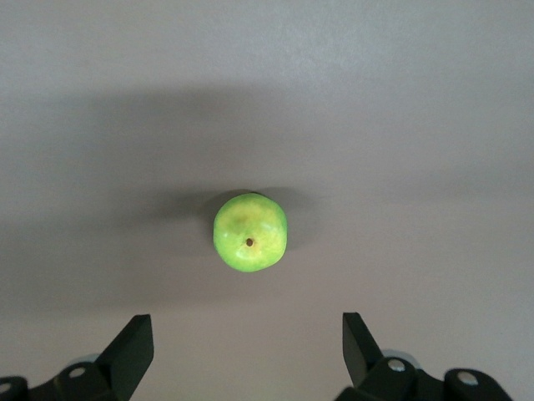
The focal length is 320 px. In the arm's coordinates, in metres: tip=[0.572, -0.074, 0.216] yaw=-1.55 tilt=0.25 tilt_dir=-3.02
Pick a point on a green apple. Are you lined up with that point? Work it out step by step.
Green apple: pixel (251, 221)
Going straight down, the gripper lands at: (251, 195)
Gap right in the picture ≈ -0.001 m
Gap up in the picture ≈ -0.018 m
Picture right, in the arm's axes = (cos(yaw), sin(yaw)) = (cos(-1.55), sin(-1.55)) = (0.021, -1.000)
Picture up, in the arm's axes = (-sin(yaw), cos(yaw)) = (1.000, 0.021)
Move = gap right × picture right + gap up × picture up = -0.001 × (0.021, -1.000) + (-0.018) × (1.000, 0.021) = (-0.018, 0.001) m
Goal = tip + move = (0.572, -0.074) + (-0.018, 0.001) = (0.554, -0.073) m
Distance to move = √((-0.018)² + 0.001²) = 0.018 m
Lined up (within 0.02 m)? 0.018 < 0.02, so yes
